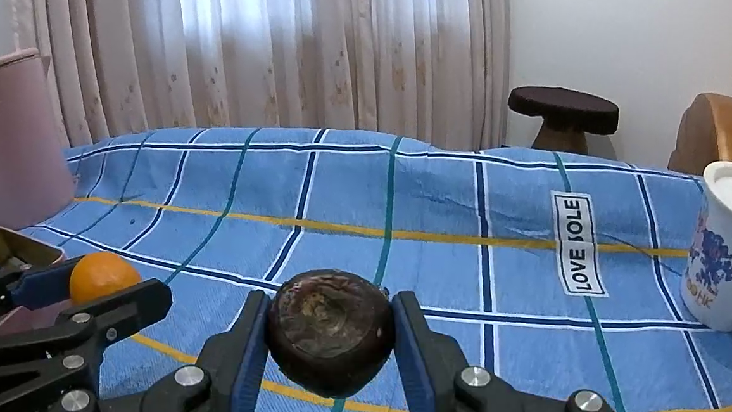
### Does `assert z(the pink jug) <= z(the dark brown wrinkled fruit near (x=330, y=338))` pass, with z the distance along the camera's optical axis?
no

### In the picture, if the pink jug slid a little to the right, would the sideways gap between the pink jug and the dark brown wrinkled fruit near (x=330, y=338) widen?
no

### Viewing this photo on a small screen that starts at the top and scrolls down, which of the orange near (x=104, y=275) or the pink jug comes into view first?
the pink jug

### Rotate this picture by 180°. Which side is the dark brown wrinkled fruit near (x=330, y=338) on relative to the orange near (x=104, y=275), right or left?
left

